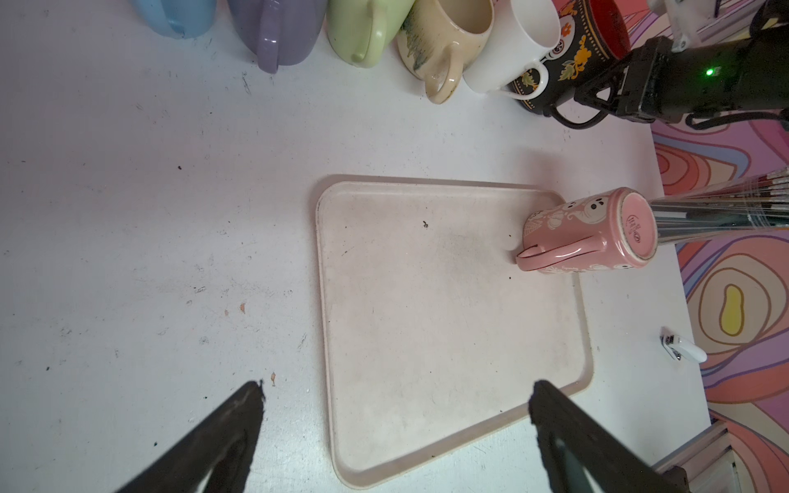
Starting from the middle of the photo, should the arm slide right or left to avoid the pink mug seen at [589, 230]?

left

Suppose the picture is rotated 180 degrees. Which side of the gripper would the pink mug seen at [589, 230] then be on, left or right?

left

